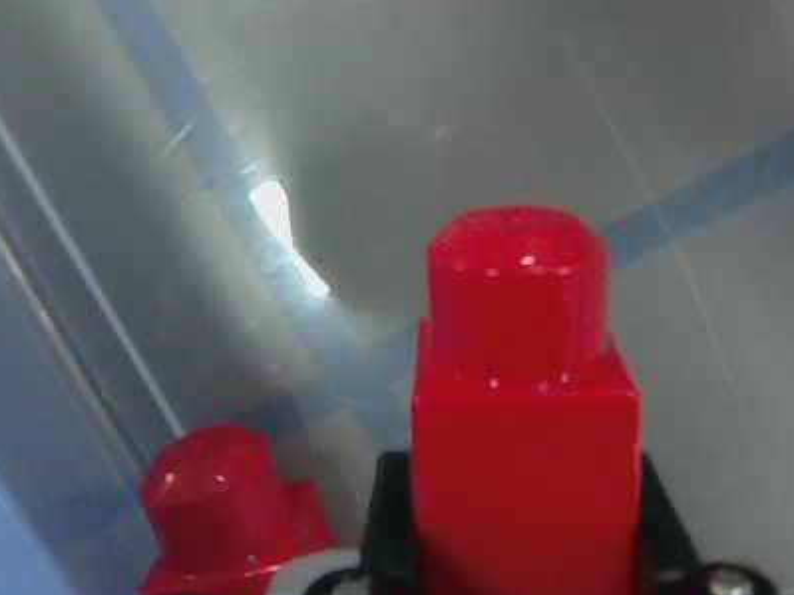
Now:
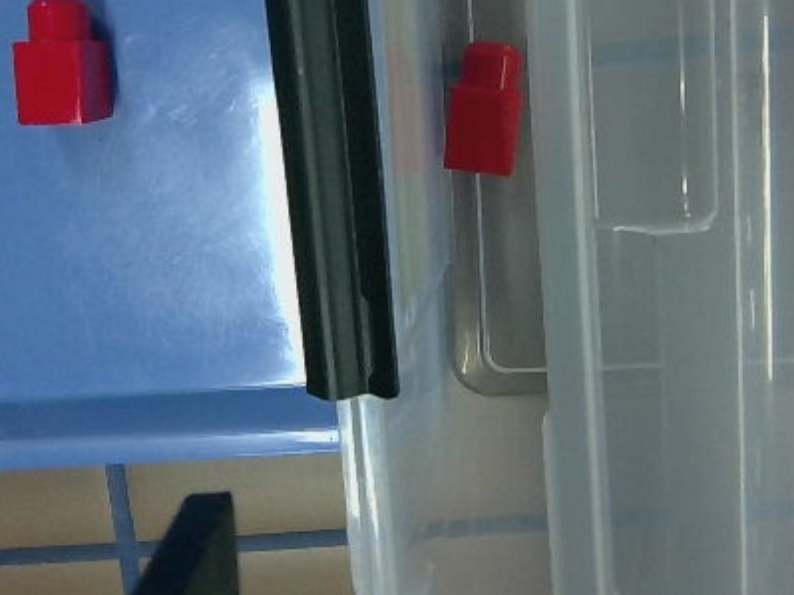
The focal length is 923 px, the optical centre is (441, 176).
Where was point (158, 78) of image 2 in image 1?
out of view
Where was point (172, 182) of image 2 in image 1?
out of view
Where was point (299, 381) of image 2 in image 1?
out of view
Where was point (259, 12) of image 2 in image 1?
out of view
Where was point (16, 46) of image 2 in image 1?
out of view
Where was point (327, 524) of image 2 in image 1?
out of view
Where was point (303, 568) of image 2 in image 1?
out of view
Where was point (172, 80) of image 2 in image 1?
out of view
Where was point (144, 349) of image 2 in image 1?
out of view
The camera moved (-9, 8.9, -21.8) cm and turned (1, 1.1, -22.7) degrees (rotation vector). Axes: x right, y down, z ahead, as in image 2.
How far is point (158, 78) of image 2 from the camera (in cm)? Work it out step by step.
Match in image 1: out of view, so can't triangulate
Depth ≈ 42.4 cm
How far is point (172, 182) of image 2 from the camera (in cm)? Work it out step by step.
Match in image 1: out of view, so can't triangulate
Depth ≈ 43.1 cm
